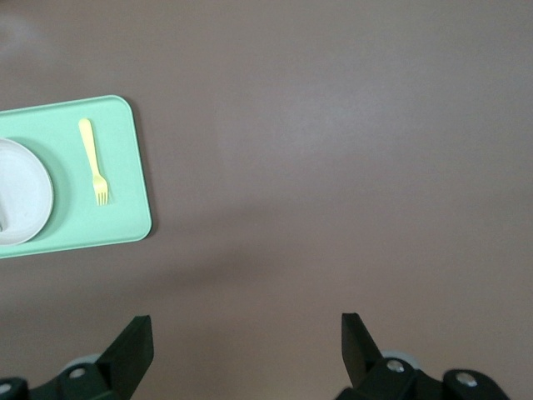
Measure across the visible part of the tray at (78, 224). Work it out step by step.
Actual size ≈ 26.7 cm
Edge pixels: (58, 103), (76, 247)
Size in pixels = √((76 - 58)² + (247 - 103)²) = 145 px
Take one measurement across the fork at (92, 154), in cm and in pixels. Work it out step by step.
Actual size ≈ 15.9 cm
Edge pixels: (84, 118), (104, 204)
Size in pixels = √((104 - 84)² + (204 - 118)²) = 88 px
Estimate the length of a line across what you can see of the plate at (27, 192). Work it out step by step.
Actual size ≈ 17.2 cm
Edge pixels: (26, 148), (26, 241)
Size in pixels = 241 - 148 = 93 px
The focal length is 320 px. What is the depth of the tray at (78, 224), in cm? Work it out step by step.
Depth = focal length · actual size / size in pixels = 320 · 26.7 / 145 = 58.9 cm
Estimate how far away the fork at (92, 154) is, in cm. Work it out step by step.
Depth = focal length · actual size / size in pixels = 320 · 15.9 / 88 = 57.8 cm
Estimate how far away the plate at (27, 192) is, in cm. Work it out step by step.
Depth = focal length · actual size / size in pixels = 320 · 17.2 / 93 = 59.2 cm
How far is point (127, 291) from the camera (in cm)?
62.3
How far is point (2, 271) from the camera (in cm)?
62.7
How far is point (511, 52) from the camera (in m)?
0.542
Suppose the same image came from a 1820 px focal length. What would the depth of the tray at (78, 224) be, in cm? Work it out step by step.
Depth = focal length · actual size / size in pixels = 1820 · 26.7 / 145 = 335.1 cm
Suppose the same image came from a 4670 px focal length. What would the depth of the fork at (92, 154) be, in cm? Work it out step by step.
Depth = focal length · actual size / size in pixels = 4670 · 15.9 / 88 = 843.8 cm
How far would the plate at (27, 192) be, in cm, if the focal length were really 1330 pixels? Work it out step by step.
Depth = focal length · actual size / size in pixels = 1330 · 17.2 / 93 = 246.0 cm
